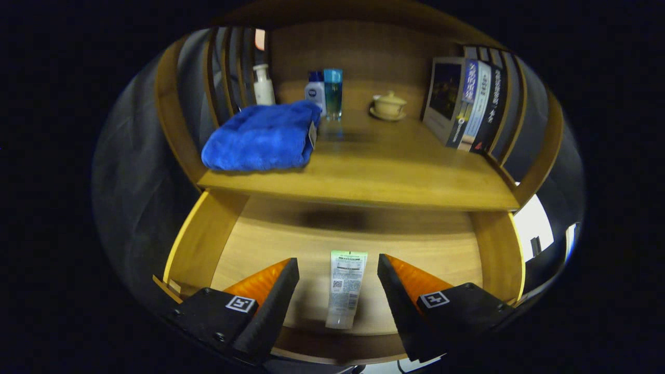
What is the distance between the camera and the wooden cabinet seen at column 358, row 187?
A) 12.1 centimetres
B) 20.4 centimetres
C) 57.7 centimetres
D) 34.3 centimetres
B) 20.4 centimetres

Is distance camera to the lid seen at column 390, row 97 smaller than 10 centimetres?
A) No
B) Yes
A) No

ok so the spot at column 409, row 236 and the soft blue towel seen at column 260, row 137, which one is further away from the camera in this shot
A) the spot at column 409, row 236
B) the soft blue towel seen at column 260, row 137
A) the spot at column 409, row 236

